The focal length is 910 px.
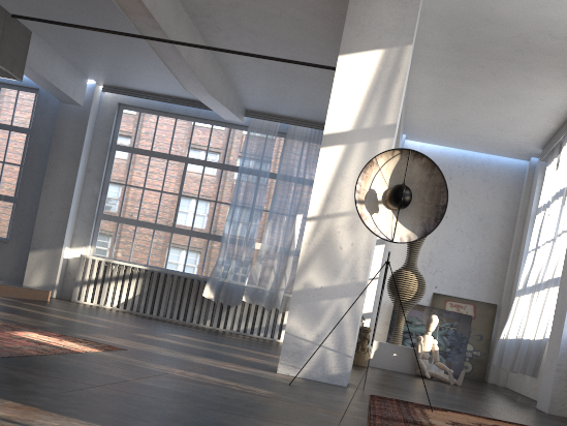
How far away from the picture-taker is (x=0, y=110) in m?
17.5

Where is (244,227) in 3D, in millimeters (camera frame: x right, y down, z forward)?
(-708, 278, 16624)

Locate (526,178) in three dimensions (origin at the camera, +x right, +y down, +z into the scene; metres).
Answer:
(4.26, -0.60, 16.03)

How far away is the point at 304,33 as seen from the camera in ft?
38.2

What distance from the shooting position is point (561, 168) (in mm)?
12954

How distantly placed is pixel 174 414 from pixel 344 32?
481 cm

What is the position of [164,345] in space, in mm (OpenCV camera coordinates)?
(-1079, 1207, 8281)

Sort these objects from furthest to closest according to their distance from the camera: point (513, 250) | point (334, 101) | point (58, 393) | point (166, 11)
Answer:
point (513, 250) > point (166, 11) > point (334, 101) > point (58, 393)

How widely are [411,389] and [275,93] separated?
7.31 metres

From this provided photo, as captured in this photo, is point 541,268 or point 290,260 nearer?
point 541,268

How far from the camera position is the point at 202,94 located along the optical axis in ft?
46.0

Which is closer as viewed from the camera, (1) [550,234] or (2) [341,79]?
(2) [341,79]

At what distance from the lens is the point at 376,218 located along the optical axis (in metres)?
7.10

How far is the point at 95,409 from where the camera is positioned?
133 inches

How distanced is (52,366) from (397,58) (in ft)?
14.0

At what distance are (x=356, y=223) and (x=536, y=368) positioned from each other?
4.81 m

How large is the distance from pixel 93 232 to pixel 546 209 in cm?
817

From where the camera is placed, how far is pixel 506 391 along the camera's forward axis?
1321 cm

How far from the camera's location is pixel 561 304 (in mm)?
9676

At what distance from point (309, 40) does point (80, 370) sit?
792 cm

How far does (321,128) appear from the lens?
54.2 ft

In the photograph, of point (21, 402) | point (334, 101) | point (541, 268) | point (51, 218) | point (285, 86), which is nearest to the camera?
point (21, 402)

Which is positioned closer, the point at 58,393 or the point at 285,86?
the point at 58,393
